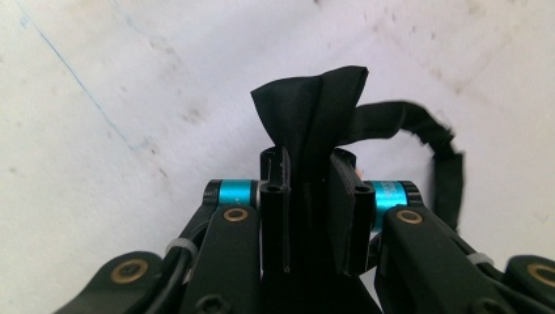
Prompt: Distance from the spot at <505, 72> to the strap at <314, 118>?
Response: About 0.179 m, straight-line.

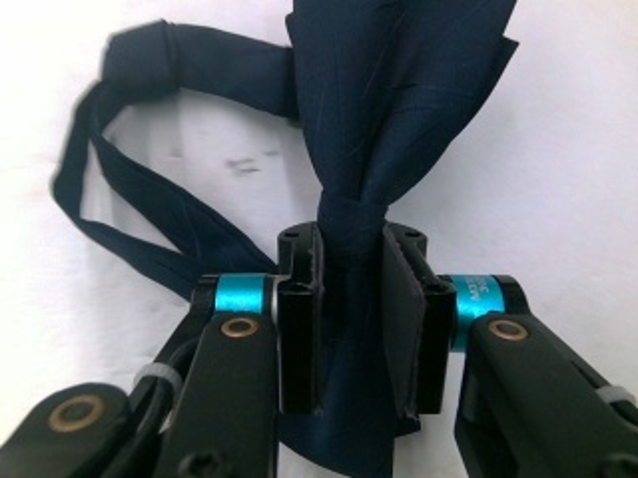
Prompt: Distance from the spot at <417, 32> to the spot at <339, 120>?
Response: About 0.021 m, straight-line.

